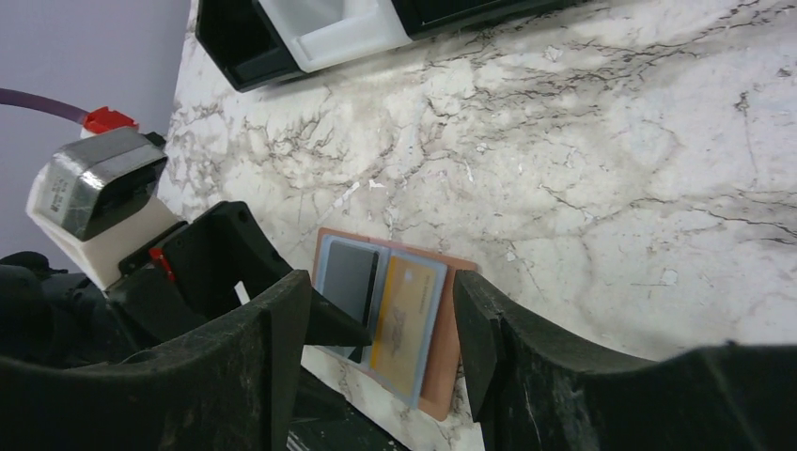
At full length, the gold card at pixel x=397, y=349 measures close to 88mm.
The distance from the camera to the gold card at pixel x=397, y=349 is 285mm.
